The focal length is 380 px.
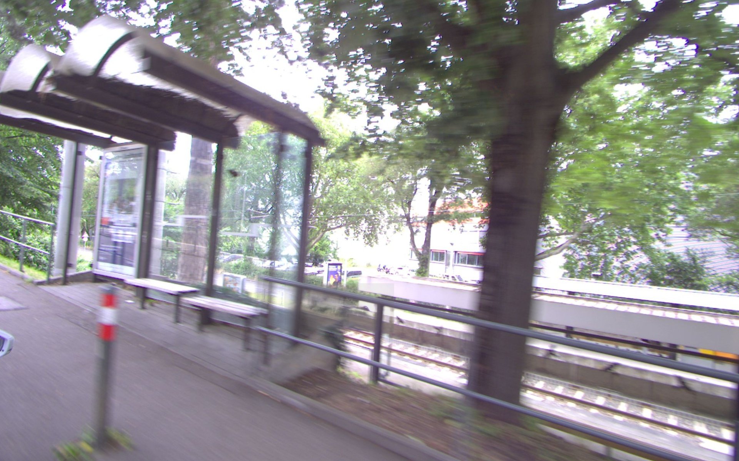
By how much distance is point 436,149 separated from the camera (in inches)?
98.3

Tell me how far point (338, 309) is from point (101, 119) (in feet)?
60.9

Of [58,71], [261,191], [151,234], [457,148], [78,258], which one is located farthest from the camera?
[261,191]

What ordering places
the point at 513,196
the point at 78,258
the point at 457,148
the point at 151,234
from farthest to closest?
the point at 78,258 > the point at 151,234 > the point at 513,196 > the point at 457,148

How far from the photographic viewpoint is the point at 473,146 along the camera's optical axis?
3.25 m

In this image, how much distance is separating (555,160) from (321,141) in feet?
7.64

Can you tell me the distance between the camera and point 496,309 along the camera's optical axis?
3.13 meters

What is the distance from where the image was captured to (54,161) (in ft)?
40.0

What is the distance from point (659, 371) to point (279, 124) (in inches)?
605

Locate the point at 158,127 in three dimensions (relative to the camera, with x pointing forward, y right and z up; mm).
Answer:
(4165, -2289, 1078)

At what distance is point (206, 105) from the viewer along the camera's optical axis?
302 cm

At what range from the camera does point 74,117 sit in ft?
15.5

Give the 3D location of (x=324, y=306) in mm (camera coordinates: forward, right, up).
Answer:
(23261, -2772, -4501)

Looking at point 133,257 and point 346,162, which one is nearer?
point 133,257

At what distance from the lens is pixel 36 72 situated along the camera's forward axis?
13.6 feet

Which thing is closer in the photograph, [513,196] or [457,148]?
[457,148]

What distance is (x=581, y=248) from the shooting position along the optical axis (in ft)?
99.5

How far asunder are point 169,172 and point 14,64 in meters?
15.3

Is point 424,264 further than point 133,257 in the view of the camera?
Yes

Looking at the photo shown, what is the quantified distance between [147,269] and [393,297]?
5.82 metres

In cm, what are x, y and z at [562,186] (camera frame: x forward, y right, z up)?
(624, 316, 69)

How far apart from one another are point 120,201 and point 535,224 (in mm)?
6031

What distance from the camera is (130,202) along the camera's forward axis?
587 cm
